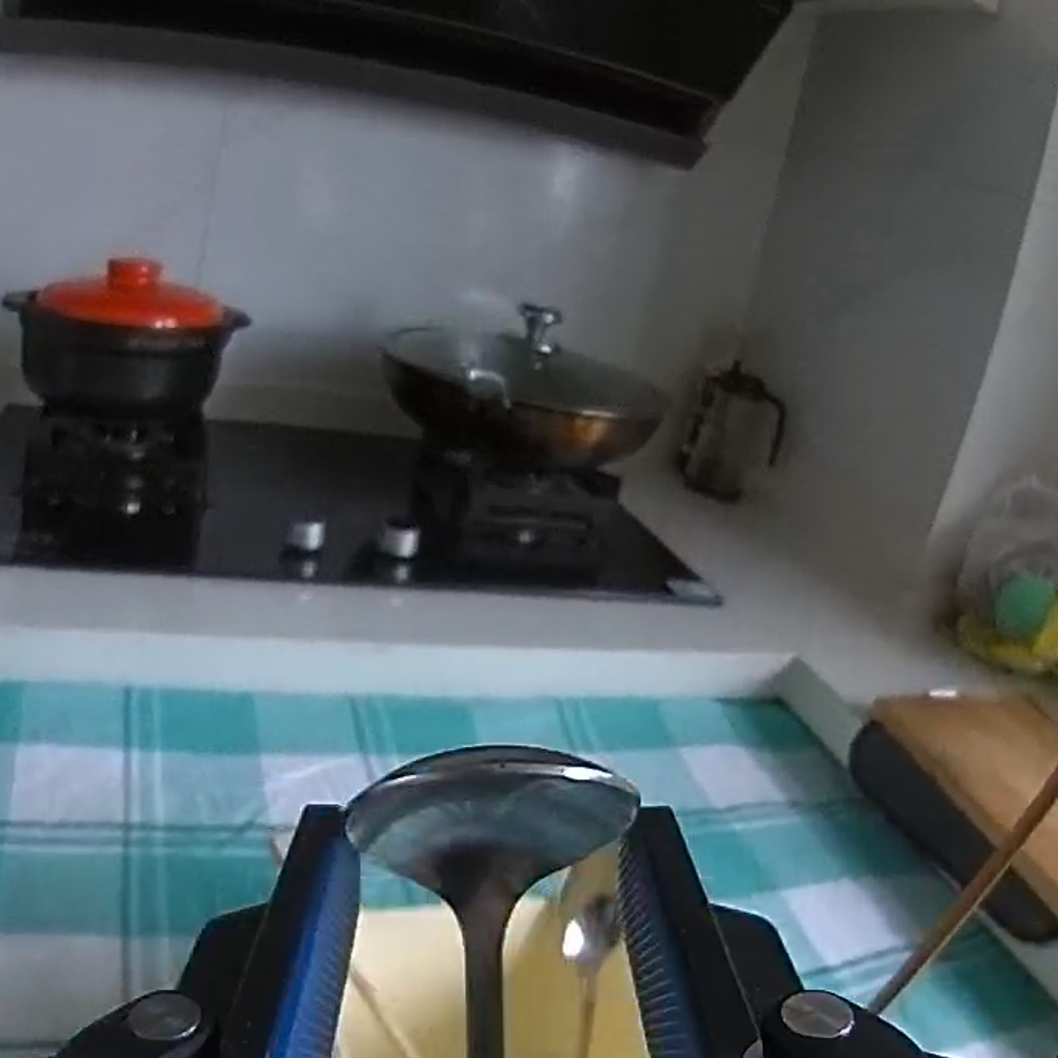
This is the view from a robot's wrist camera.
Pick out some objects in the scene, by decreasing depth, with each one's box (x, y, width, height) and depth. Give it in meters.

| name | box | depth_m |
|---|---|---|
| black pot | [381, 303, 287, 169] | 0.887 |
| black pot | [3, 291, 246, 128] | 0.819 |

